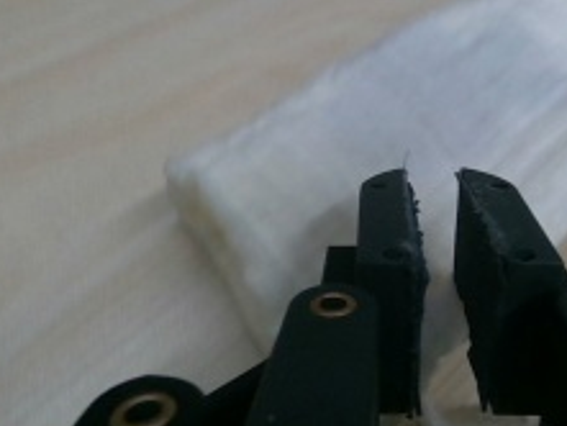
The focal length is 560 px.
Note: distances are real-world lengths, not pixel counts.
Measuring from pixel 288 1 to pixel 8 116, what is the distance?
3.38 inches

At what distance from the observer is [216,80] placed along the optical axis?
0.528ft

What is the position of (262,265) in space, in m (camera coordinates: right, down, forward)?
(-0.003, 0.010, 0.108)

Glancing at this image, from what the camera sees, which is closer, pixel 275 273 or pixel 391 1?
pixel 275 273

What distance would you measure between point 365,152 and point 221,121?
4.1cm

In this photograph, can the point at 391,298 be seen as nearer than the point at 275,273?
Yes

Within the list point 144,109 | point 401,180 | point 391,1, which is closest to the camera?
point 401,180

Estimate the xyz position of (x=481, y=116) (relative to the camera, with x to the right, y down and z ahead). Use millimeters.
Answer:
(55, -27, 148)

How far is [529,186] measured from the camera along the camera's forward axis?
0.431 ft

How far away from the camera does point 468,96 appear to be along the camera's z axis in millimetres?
153

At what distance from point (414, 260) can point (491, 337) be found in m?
0.02

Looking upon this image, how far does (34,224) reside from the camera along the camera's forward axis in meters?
0.14

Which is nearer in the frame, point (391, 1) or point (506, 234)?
point (506, 234)

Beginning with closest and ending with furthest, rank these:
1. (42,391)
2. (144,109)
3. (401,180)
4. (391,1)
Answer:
(401,180) < (42,391) < (144,109) < (391,1)

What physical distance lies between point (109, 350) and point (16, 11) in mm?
109

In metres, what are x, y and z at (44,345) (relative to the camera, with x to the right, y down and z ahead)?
(-0.048, 0.027, 0.126)

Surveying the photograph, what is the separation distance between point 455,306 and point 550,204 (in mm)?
44

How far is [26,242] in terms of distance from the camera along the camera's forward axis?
13.8 cm

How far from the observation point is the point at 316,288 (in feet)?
0.25

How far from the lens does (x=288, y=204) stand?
121 mm

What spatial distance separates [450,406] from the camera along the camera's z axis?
0.324 ft

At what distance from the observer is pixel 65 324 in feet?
0.42

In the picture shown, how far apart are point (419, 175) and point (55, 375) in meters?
0.09
